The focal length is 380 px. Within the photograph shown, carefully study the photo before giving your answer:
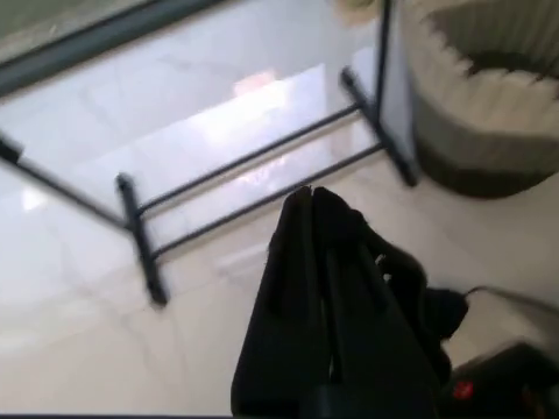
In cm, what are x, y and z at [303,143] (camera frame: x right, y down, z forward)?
(6.6, -18.2, 105.9)

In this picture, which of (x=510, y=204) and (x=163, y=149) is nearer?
(x=510, y=204)

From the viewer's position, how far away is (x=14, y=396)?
922 mm

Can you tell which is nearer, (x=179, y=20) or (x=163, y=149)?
(x=163, y=149)

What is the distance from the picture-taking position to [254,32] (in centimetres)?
123.7

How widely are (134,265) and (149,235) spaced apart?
0.293 feet

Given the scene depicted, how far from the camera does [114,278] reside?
1.000m

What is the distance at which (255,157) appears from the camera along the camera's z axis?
1061mm

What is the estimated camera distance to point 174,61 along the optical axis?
4.090 feet

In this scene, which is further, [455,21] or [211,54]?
[211,54]

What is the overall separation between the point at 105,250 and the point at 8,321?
1.017 ft

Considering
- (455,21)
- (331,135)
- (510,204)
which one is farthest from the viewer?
(331,135)

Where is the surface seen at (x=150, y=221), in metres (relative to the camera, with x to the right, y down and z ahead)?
(-0.357, 0.035, 1.048)

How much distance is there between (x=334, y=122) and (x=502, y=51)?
0.429 metres

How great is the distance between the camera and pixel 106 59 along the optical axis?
4.240 ft

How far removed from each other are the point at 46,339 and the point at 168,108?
0.730 meters

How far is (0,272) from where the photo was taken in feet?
3.458

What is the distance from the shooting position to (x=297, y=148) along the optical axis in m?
1.056

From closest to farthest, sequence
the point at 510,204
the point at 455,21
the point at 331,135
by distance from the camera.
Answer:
the point at 455,21
the point at 510,204
the point at 331,135

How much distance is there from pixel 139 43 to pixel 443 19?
3.213 feet

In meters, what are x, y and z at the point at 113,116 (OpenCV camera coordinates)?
(-0.528, -0.294, 1.200)

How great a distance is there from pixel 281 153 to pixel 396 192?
32.8cm

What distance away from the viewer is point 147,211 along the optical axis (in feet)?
3.476
